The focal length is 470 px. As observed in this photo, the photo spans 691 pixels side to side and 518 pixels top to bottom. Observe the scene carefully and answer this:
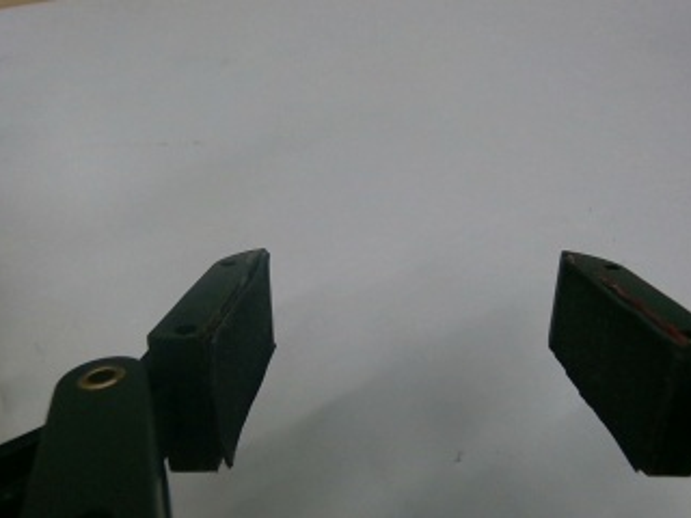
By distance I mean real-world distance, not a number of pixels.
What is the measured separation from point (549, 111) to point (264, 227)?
0.144 m

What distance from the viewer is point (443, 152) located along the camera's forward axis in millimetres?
192

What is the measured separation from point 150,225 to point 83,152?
0.055 metres

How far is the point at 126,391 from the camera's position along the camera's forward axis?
0.213 feet

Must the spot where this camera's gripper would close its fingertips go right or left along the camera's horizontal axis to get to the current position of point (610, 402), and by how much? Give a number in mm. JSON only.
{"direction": "right", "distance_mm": 31}

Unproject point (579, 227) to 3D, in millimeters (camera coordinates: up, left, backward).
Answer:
(11, -84, -163)

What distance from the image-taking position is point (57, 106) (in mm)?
211

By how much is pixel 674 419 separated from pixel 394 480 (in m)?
0.063

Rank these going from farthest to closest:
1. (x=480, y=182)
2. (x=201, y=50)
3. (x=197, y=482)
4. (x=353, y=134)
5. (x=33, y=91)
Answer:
(x=201, y=50)
(x=33, y=91)
(x=353, y=134)
(x=480, y=182)
(x=197, y=482)

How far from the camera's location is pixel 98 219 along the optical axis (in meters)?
0.165

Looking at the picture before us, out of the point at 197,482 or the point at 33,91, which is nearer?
the point at 197,482

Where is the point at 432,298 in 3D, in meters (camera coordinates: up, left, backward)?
(-0.012, -0.027, -0.143)

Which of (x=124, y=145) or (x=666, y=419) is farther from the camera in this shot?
(x=124, y=145)

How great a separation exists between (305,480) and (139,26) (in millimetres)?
261

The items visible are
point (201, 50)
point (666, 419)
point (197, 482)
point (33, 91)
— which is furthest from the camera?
point (201, 50)

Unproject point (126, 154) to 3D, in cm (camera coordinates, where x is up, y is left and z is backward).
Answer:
(4.2, 8.7, -18.9)

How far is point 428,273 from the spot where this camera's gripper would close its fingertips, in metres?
0.039

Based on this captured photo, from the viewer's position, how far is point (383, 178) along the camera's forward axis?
18.1 cm

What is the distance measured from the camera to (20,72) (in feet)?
0.757

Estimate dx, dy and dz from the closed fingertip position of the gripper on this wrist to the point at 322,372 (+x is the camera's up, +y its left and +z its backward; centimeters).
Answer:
(-2.3, 2.1, -1.4)

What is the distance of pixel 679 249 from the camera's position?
15.6cm

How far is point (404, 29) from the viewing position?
0.268 m

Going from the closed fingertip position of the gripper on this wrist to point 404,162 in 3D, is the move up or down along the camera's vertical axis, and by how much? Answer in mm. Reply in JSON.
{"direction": "up", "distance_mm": 46}

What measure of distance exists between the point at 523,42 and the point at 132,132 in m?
0.211

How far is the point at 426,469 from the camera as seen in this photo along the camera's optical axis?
0.361ft

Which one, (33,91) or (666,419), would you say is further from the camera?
(33,91)

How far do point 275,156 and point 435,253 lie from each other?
78 millimetres
